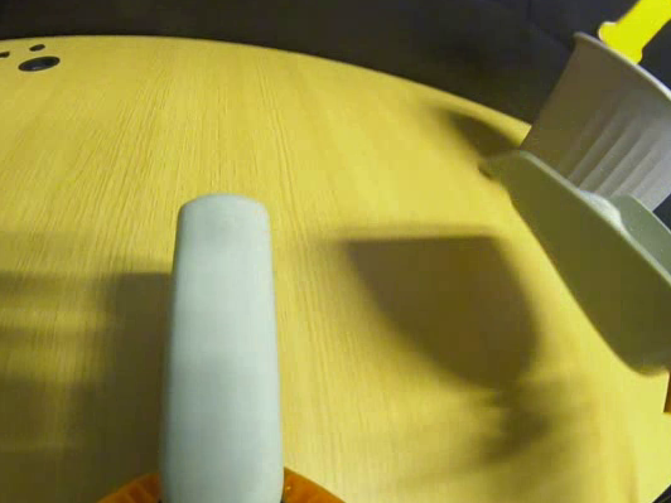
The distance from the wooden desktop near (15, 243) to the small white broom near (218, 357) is 16.5 cm.
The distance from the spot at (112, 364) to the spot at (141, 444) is 4.5 cm.
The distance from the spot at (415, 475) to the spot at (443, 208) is 23.8 cm.
